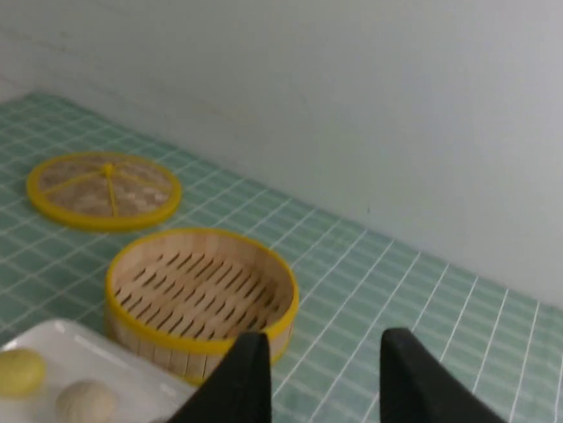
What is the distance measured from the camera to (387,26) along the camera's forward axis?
701 mm

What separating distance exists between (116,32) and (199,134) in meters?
0.192

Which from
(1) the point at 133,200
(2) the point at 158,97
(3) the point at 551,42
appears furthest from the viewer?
(2) the point at 158,97

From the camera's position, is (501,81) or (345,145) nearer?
(501,81)

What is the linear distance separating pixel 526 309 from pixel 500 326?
6.5cm

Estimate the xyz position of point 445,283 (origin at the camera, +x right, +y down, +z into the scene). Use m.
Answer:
(0.211, 0.093, 0.746)

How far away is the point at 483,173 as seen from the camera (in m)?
0.730

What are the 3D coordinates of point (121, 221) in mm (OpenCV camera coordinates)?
(-192, 12, 701)

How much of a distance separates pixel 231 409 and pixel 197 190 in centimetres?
76.5

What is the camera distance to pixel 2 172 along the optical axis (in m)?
0.776

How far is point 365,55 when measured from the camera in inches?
28.65

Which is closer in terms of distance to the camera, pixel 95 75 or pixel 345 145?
pixel 345 145

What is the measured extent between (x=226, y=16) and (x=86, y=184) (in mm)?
289

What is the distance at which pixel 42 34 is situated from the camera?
94.1 centimetres

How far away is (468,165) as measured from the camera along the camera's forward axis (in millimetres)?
733

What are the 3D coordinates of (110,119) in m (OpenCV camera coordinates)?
(-0.279, -0.151, 0.961)

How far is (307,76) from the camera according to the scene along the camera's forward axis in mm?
775

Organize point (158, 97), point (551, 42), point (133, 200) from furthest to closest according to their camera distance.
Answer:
point (158, 97), point (133, 200), point (551, 42)

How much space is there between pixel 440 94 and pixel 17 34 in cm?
68.9

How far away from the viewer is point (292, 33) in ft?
2.483

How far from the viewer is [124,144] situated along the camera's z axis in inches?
35.65

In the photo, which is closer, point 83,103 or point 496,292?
point 496,292

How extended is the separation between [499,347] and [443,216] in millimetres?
193
